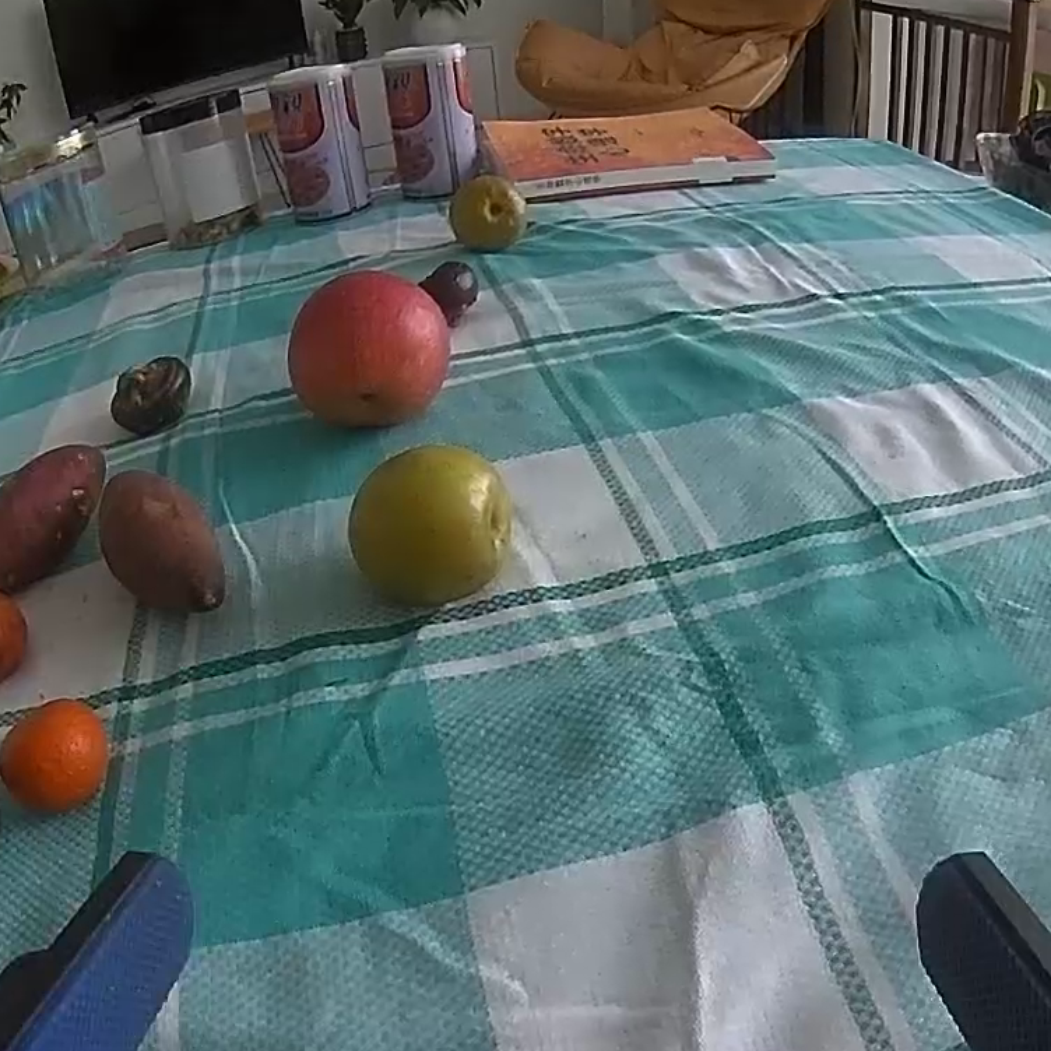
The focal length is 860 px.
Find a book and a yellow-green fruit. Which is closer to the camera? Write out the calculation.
Book: at (555, 157), depth ~ 58.1 cm
Yellow-green fruit: at (432, 516), depth ~ 24.5 cm
Depths: 24.5 < 58.1
Answer: yellow-green fruit
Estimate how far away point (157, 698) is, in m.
0.247
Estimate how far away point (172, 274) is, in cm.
53.9
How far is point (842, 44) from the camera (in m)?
1.964
